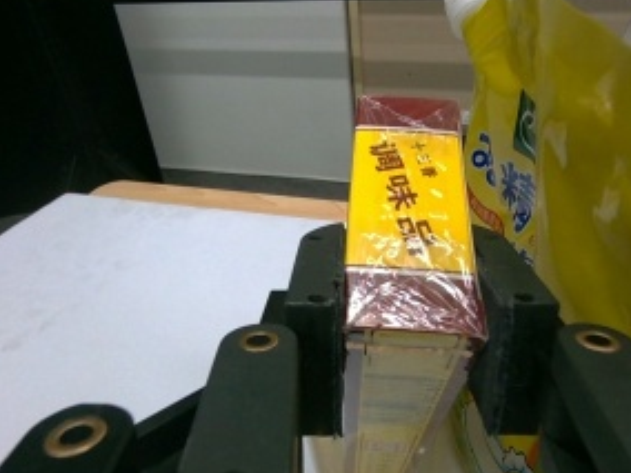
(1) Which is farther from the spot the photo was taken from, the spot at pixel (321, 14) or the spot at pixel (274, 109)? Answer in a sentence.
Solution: Between the spot at pixel (321, 14) and the spot at pixel (274, 109), the more distant from the lens is the spot at pixel (274, 109).
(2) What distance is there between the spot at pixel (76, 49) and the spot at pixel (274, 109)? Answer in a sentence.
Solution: From the spot at pixel (76, 49) to the spot at pixel (274, 109) it is 0.53 metres.
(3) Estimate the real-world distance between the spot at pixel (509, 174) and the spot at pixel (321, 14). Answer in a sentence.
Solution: Measured in 3D, the distance from the spot at pixel (509, 174) to the spot at pixel (321, 14) is 1.26 metres.
